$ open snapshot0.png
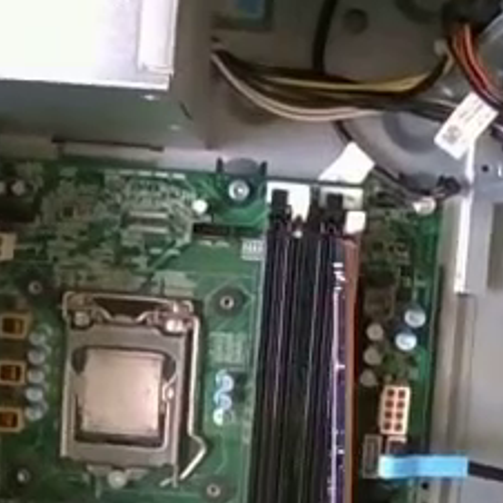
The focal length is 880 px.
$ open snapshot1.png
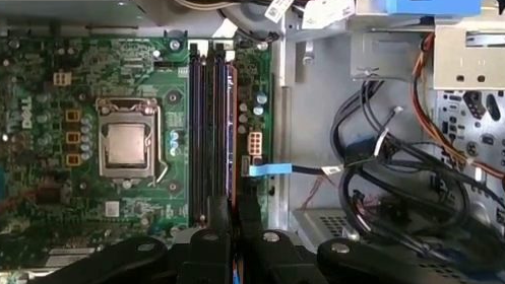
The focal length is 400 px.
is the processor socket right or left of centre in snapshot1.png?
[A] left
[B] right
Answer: [A]
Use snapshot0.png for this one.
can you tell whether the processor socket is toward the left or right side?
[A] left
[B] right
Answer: [A]
